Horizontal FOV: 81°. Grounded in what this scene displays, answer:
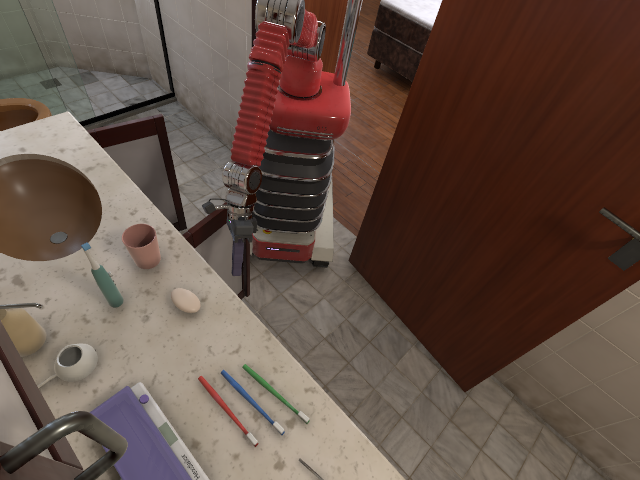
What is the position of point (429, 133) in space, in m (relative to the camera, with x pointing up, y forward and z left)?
(0.351, 1.226, -0.361)

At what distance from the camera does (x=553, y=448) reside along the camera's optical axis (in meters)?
1.56

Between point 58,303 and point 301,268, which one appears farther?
point 301,268

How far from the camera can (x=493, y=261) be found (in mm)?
1228

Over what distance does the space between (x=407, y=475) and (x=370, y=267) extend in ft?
2.87

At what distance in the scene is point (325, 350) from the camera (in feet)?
5.49

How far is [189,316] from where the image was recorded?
84.3 centimetres

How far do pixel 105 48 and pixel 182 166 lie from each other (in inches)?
45.51

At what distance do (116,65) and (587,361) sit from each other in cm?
324.4

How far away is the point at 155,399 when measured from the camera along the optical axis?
2.393 ft

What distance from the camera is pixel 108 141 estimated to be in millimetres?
1324

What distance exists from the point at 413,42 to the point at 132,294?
2.89 meters

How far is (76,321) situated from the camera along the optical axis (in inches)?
31.47

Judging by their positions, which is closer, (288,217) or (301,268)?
(288,217)

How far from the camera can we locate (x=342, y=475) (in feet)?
2.29

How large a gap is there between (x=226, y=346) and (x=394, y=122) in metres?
2.48

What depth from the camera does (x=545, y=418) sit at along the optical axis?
1.61 metres

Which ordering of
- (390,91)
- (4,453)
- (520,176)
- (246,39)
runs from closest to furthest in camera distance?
(4,453) → (520,176) → (246,39) → (390,91)

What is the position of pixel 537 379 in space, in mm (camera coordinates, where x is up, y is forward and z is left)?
(-573, 1530, -894)

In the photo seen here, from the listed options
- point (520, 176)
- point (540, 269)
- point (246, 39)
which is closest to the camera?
point (520, 176)

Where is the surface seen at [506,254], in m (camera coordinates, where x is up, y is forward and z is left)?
(-0.046, 1.177, -0.590)

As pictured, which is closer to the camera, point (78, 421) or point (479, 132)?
point (78, 421)

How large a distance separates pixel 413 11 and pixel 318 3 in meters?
1.33
